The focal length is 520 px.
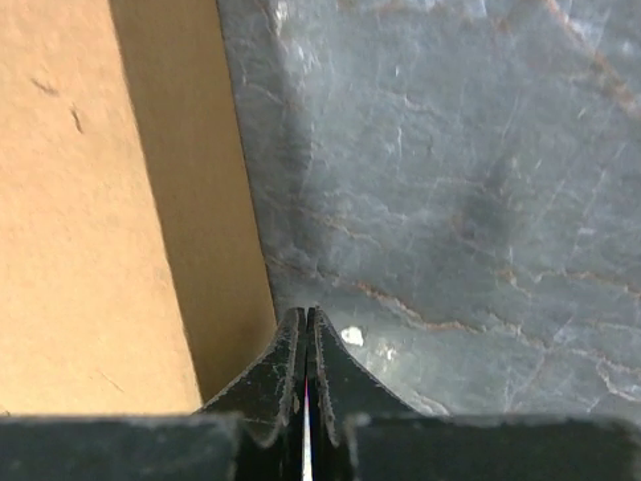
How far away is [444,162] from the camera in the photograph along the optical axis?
0.139m

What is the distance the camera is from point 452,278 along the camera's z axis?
0.485 ft

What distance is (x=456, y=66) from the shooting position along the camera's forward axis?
13.2 centimetres

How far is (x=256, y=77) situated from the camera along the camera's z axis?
0.470 ft

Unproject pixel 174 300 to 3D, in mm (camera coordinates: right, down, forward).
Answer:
(-30, 12, 105)

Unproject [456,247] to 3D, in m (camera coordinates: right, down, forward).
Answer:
(0.038, 0.002, 0.145)

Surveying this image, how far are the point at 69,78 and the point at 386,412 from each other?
0.270 ft

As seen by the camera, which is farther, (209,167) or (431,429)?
(209,167)

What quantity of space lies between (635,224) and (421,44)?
71mm

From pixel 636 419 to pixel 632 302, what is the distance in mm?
37

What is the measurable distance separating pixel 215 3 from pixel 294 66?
0.027m

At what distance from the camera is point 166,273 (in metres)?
0.103

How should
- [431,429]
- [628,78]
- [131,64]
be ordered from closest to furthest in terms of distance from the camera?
[431,429], [131,64], [628,78]

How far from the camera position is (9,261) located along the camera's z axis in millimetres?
113

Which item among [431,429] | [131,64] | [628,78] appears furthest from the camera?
[628,78]

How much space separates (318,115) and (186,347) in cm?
7.2

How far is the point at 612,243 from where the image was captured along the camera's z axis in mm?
136

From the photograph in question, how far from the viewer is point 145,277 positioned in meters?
0.105

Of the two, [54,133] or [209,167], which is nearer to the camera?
[54,133]

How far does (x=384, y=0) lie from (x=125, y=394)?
4.48 inches

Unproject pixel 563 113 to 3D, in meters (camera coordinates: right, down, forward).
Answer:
(0.060, -0.031, 0.129)

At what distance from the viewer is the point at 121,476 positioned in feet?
0.101

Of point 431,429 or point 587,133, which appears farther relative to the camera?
point 587,133
